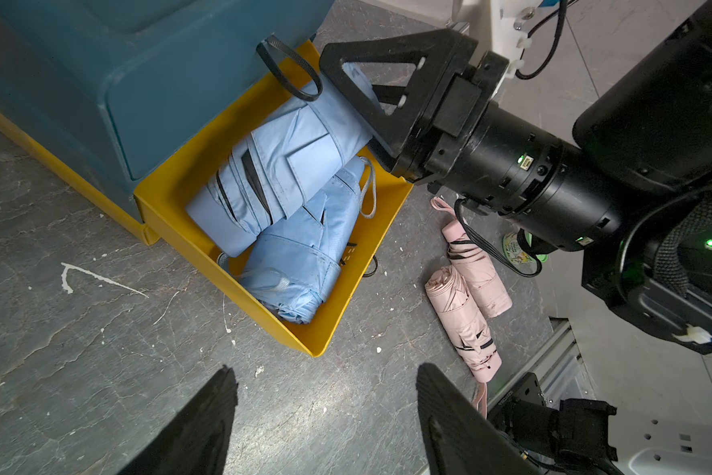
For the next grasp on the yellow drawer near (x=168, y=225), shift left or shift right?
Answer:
Left!
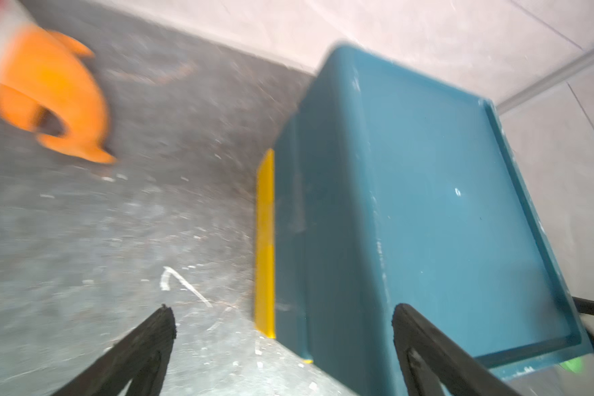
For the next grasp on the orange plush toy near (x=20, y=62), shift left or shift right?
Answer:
Left!
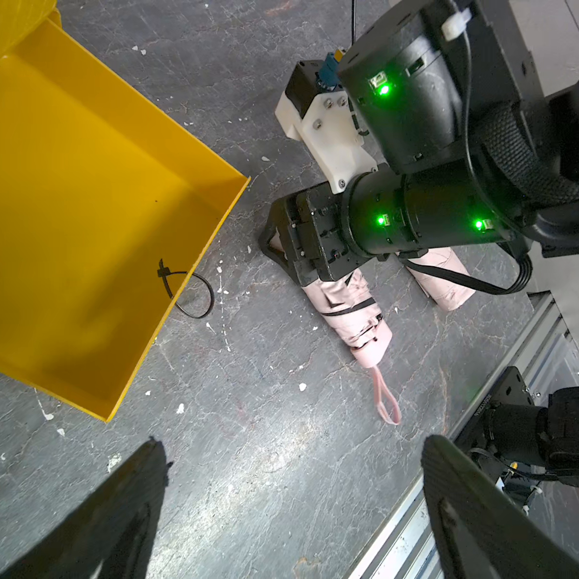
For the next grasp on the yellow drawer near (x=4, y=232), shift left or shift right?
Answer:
Left!
